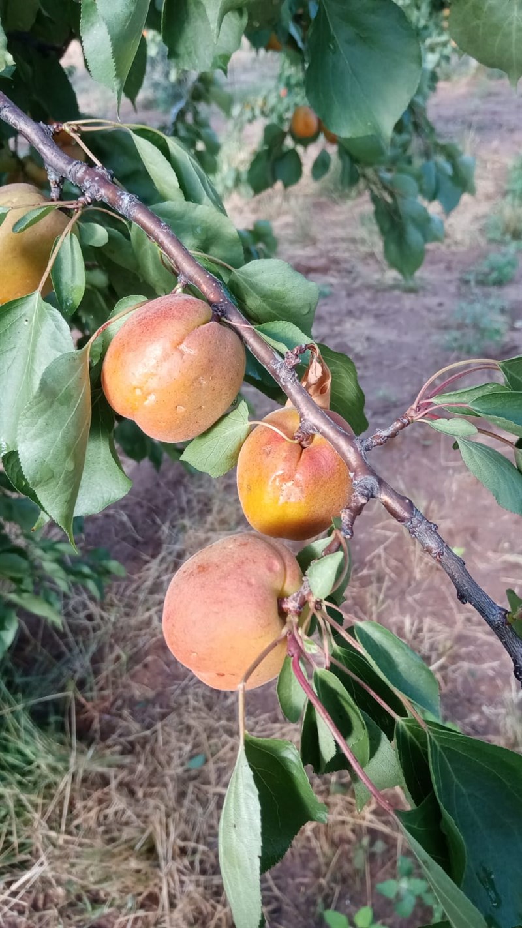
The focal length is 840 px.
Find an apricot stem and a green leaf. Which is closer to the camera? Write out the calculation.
Apricot stem: pixel (337, 732), depth ≈ 26.0 cm
Green leaf: pixel (57, 435), depth ≈ 29.1 cm
Comparison: 26.0 < 29.1
Answer: apricot stem
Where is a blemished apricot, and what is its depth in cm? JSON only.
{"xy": [231, 609], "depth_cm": 28.8}
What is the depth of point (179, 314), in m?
0.294
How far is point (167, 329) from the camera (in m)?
0.290
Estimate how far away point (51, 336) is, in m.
0.323
